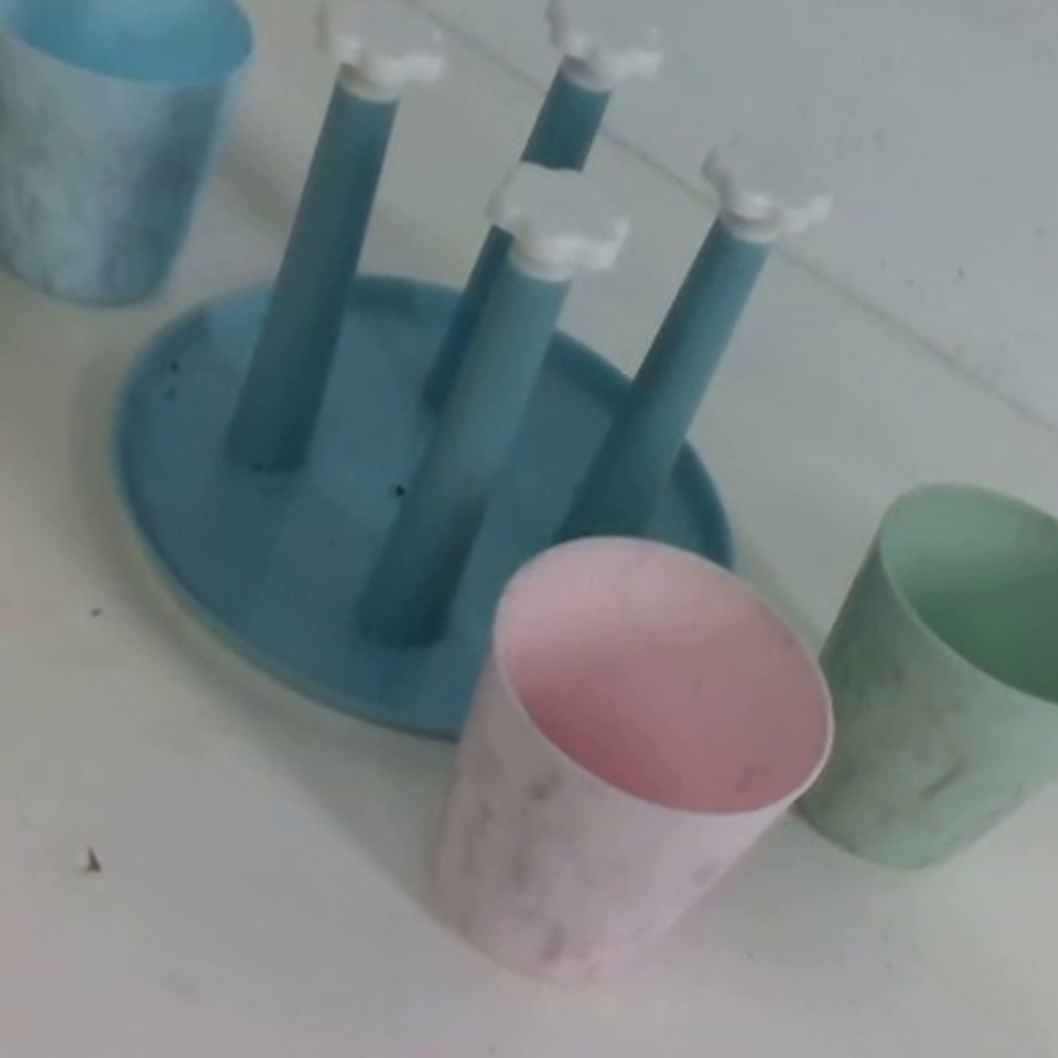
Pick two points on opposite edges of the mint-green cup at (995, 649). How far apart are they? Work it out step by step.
True size ≈ 10.3 cm
Edge pixels: (893, 864), (1057, 522)
Apparent size = √((1057 − 893)² + (864 − 522)²) = 379 px
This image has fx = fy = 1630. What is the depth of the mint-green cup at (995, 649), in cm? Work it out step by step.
Distance from the camera = focal length × true size ÷ apparent size = 1630 × 10.3 ÷ 379 = 44.3 cm
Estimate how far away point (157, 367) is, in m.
0.481
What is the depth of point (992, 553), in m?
0.449
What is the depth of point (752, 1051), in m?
0.394
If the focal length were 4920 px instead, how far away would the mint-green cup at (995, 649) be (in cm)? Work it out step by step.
Distance from the camera = focal length × true size ÷ apparent size = 4920 × 10.3 ÷ 379 = 133.7 cm
